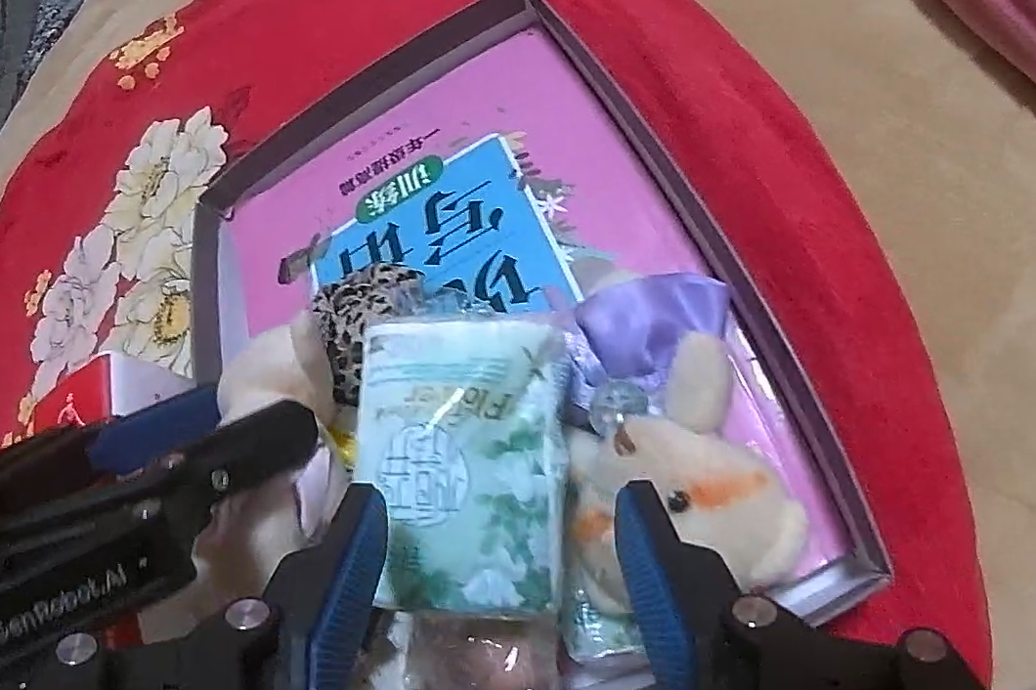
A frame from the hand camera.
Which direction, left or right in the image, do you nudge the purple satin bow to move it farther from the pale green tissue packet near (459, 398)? right
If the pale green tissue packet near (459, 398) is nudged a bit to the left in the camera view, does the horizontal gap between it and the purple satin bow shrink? no
